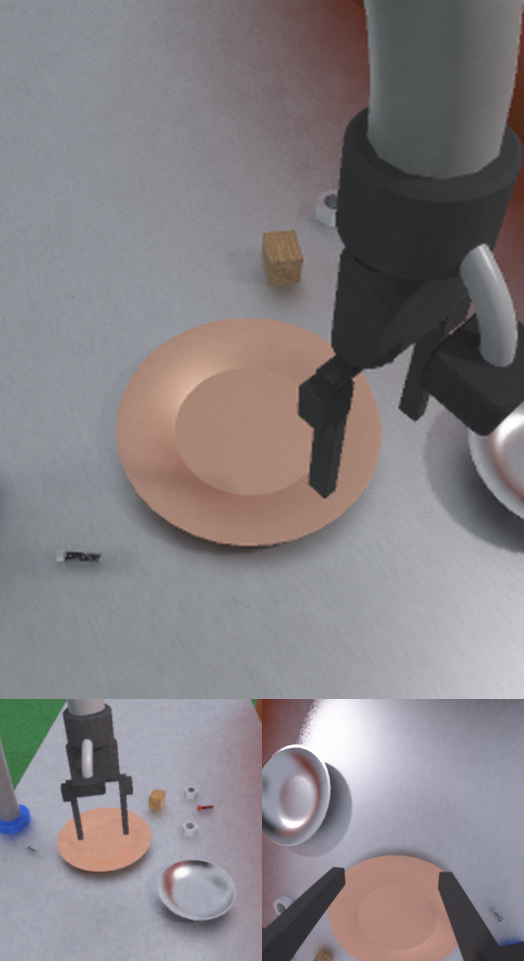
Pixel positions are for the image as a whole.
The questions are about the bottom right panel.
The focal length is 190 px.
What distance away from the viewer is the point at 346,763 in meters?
0.242

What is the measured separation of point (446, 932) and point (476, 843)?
0.449ft

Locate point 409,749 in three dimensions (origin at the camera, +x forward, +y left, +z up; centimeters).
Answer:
(23.4, -2.0, 10.8)

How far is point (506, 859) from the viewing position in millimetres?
235

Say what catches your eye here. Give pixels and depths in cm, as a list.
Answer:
- plate (392, 914): 25.0 cm
- bowl (291, 795): 24.8 cm
- bolt (498, 916): 23.5 cm
- nut (284, 901): 25.2 cm

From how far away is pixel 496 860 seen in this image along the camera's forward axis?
0.774 ft

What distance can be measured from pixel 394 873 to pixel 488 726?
25.2 centimetres

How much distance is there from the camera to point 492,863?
0.777 feet

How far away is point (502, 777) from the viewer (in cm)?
22.6

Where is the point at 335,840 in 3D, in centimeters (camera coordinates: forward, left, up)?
(25.1, 8.0, -1.4)

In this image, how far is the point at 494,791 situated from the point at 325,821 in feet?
0.782

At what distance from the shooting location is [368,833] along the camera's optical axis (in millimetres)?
247

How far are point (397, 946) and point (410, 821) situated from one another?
0.633 feet

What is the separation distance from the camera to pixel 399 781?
0.782ft

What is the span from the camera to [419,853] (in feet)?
0.800
